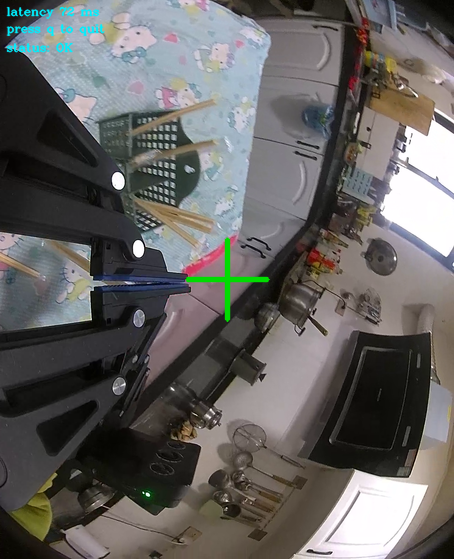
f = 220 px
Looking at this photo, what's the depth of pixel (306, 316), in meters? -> The distance between the lens and pixel (306, 316) is 1.015 meters.
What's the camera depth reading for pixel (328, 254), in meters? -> The distance from the camera to pixel (328, 254) comes out to 1.474 meters.
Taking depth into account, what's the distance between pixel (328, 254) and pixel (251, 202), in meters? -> Measured in 3D, the distance from pixel (328, 254) to pixel (251, 202) is 0.688 meters.
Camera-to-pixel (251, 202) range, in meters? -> From where the picture was taken, pixel (251, 202) is about 1.308 meters away.
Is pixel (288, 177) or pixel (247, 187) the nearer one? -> Weighing pixel (288, 177) against pixel (247, 187) for camera distance, the nearer is pixel (288, 177).
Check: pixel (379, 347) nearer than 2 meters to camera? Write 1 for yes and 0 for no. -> 1
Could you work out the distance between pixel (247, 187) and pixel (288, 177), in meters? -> Measured in 3D, the distance from pixel (247, 187) to pixel (288, 177) is 0.296 meters.
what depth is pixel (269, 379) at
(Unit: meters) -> Along the camera's viewing axis, pixel (269, 379) is 1.078 meters out.
